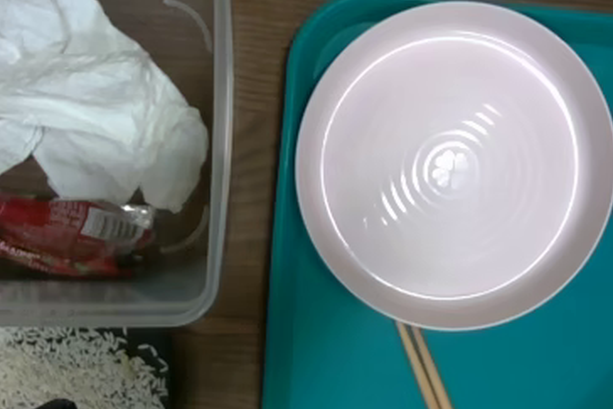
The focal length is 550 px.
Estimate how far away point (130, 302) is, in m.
0.248
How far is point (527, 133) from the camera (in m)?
0.327
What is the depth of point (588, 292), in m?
0.347
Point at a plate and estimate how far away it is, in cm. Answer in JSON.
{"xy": [457, 150], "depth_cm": 32.7}
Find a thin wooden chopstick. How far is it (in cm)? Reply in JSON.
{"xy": [431, 386], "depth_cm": 34.5}
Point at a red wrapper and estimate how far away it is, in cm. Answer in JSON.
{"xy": [64, 236], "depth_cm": 30.2}
